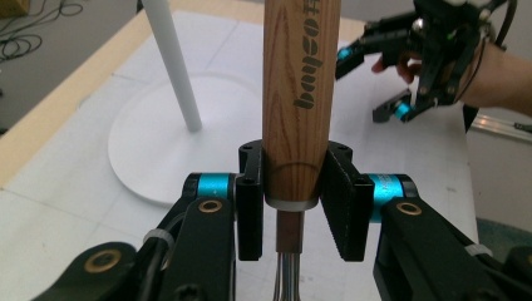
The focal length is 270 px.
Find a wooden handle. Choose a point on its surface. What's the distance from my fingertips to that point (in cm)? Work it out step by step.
Where the fingertips would meet: pixel (289, 168), depth ≈ 11.4 cm
Wooden handle: pixel (301, 21), depth ≈ 8.1 cm
Ahead = object depth − fingertip depth = 8.1 − 11.4 = -3.3 cm
Right of the fingertips ≈ 0.1 cm
Down from the fingertips ≈ -4.6 cm
Distance = √(ahead² + right² + down²) = √((-3.3)² + 0.1² + (-4.6)²) = 5.7 cm
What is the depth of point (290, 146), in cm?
9.3
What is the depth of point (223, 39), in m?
0.458
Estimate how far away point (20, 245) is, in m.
0.269
